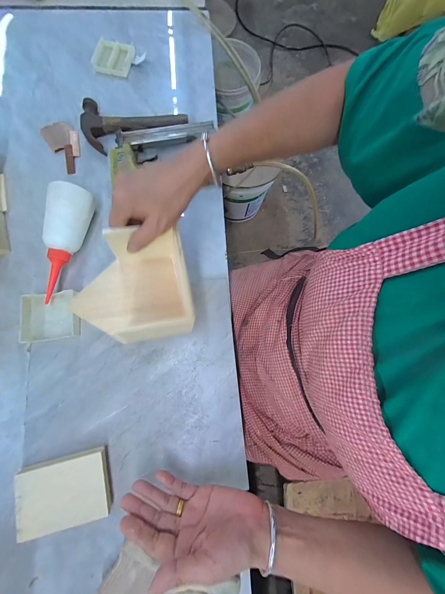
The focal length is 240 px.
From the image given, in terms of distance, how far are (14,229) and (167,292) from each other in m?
0.298

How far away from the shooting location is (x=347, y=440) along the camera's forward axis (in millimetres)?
217

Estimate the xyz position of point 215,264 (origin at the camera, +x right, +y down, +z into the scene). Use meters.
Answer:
(-0.012, -0.054, 0.398)

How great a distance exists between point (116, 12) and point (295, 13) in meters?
1.574

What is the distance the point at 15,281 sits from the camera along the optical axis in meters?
0.384

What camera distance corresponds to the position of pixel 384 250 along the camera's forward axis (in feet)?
0.643

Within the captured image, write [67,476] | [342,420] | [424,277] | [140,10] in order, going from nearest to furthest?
[424,277]
[342,420]
[67,476]
[140,10]

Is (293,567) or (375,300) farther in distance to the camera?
(293,567)

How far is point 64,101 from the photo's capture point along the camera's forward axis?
0.459 m

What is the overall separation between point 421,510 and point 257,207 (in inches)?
43.20

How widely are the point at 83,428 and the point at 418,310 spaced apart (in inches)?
16.21

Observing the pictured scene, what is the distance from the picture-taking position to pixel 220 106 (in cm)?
105.5

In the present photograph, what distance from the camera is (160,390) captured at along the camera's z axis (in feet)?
1.140

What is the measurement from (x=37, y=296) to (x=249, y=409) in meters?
0.377

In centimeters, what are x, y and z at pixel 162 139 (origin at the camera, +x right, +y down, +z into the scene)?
(-10.6, -27.6, 41.7)

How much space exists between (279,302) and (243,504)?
10.42 inches

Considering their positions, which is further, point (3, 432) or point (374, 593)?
point (3, 432)

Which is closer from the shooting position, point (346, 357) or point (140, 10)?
point (346, 357)

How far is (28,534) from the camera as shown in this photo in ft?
0.936

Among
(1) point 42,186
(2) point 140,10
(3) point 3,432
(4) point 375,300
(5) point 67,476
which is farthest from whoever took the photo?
(2) point 140,10

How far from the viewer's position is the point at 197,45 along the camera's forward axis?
501 millimetres

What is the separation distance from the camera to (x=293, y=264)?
443 mm

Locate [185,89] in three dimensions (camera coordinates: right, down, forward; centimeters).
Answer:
(-7.5, -41.5, 47.6)
